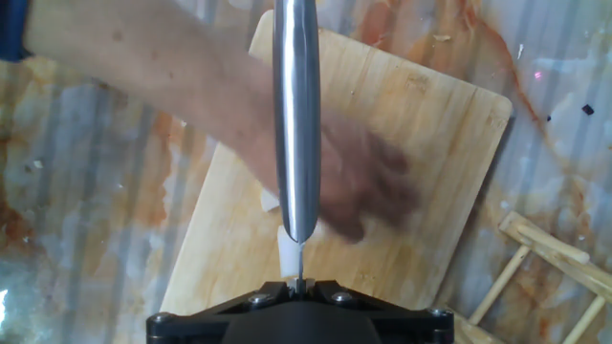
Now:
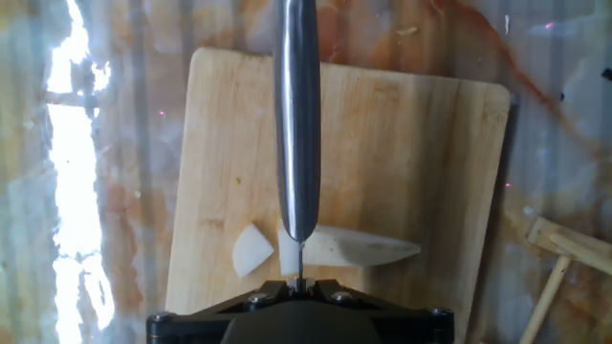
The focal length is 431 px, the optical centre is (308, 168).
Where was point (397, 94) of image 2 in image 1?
[425, 86]
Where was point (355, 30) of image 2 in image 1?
[400, 26]
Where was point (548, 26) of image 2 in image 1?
[550, 60]
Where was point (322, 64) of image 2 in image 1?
[370, 48]
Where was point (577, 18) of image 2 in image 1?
[573, 59]
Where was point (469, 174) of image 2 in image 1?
[467, 164]
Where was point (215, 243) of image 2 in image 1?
[246, 179]
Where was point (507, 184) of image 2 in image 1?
[492, 180]
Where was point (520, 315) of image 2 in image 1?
[480, 289]
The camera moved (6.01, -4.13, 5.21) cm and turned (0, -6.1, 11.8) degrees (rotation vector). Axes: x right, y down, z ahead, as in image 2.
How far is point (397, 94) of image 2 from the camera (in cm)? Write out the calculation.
Same point in image 1: (425, 86)
Lens distortion: small
Corrected for the turn = (425, 86) rotated by (0, 6.1, -11.8) degrees = (455, 56)
Disparity in x = 455 − 397 = 58 px
Pixels from centre = 455 − 308 = 147 px
Depth = (focal length × move right − pixels from centre × move ahead) / disparity = (431 × 6.01 − 147 × 5.21) / 58 = (2590.31 − 765.87) / 58 = 1824.44 / 58 = 31.5 cm
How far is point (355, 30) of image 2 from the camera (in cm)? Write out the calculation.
Same point in image 1: (400, 26)
Lens distortion: small
Corrected for the turn = (400, 26) rotated by (0, 6.1, -11.8) degrees = (417, 1)
Disparity in x = 417 − 355 = 62 px
Pixels from centre = 417 − 308 = 109 px
Depth = (focal length × move right − pixels from centre × move ahead) / disparity = (431 × 6.01 − 109 × 5.21) / 62 = (2590.31 − 567.89) / 62 = 2022.42 / 62 = 32.6 cm
